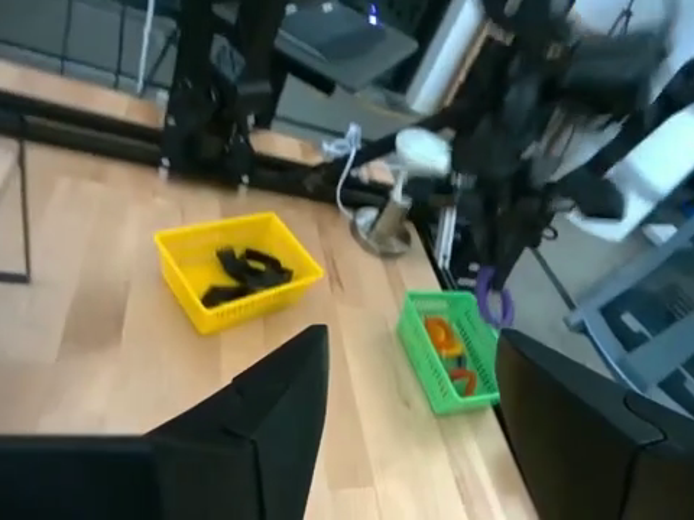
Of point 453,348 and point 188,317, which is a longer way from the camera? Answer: point 453,348
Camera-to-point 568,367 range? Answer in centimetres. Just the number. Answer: 8.2
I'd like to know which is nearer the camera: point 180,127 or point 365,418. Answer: point 365,418
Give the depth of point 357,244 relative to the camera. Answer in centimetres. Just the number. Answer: 69.3
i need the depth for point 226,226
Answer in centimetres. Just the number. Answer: 53.4
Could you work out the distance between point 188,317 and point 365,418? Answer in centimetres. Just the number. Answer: 21.0
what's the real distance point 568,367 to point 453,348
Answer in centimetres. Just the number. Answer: 51.2
